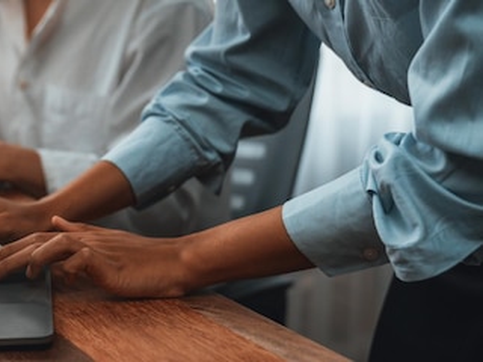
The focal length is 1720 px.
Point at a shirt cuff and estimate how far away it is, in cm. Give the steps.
Pixel: (157, 160)
Edges: (109, 151), (222, 174)
Apparent size = sqrt((222 - 109)^2 + (174 - 151)^2) = 115 px
Physical size: about 10.4 cm
Depth = focal length * physical size / apparent size = 1720 * 10.4 / 115 = 155.5 cm
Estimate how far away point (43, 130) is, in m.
2.000
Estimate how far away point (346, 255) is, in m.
1.332
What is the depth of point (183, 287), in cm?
135.9
